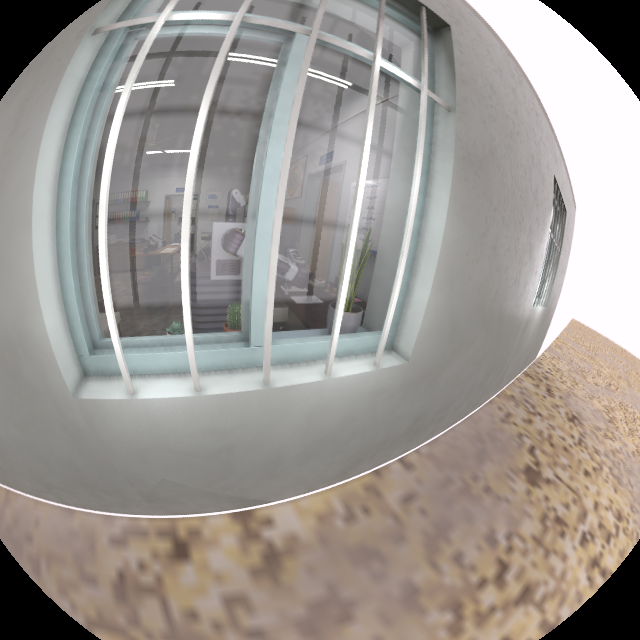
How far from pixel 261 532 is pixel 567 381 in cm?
510.5

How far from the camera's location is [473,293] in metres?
0.939

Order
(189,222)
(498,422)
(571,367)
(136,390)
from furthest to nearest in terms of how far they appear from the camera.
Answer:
(571,367) > (498,422) > (136,390) > (189,222)

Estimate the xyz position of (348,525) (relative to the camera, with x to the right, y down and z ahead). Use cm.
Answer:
(15.2, 109.9, 90.3)

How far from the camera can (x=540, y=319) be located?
2.111m

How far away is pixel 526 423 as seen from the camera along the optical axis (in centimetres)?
163.1

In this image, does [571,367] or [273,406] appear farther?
[571,367]

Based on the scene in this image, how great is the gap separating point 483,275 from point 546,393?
3.048 m

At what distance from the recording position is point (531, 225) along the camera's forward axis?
1.061 m

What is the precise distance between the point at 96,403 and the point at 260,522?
3.211 ft

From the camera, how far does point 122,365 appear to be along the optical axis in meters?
0.442

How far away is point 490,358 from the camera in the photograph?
1.435 m

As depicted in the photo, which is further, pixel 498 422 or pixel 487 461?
pixel 498 422

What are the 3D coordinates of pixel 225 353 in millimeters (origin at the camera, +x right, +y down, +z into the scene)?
(-288, 102, 667)

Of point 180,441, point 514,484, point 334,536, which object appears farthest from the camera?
point 514,484

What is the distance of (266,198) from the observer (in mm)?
542

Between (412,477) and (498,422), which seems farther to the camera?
(498,422)

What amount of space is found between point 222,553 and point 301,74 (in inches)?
70.02

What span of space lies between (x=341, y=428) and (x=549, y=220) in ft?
8.091

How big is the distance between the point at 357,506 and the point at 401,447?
486mm

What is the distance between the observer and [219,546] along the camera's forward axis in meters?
0.673

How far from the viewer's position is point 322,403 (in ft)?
2.544

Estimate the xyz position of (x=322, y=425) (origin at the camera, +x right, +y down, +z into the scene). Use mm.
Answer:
(10, 403, 831)
